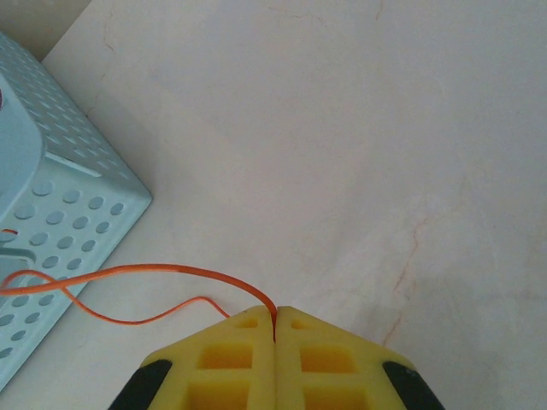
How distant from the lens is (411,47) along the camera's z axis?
175mm

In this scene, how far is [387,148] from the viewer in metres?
0.167

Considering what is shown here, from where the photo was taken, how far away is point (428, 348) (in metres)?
0.138

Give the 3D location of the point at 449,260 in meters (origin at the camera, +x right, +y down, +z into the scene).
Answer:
(0.076, 0.024, 0.143)

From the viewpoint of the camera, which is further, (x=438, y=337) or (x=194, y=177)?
(x=194, y=177)

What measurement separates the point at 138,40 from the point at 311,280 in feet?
0.805

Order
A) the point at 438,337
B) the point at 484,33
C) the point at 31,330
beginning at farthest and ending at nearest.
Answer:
the point at 31,330 > the point at 484,33 > the point at 438,337

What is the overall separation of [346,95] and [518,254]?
111mm

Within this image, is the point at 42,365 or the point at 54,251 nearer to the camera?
the point at 54,251

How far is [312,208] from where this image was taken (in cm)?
17.5

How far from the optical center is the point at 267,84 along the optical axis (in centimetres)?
20.9

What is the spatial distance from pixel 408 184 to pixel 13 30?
409 mm

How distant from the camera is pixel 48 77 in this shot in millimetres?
291

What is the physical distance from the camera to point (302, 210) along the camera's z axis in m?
0.177

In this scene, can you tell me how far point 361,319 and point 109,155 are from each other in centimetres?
18.4

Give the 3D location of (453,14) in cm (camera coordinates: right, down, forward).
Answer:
(9.3, -9.7, 17.0)

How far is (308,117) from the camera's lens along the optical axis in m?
0.190
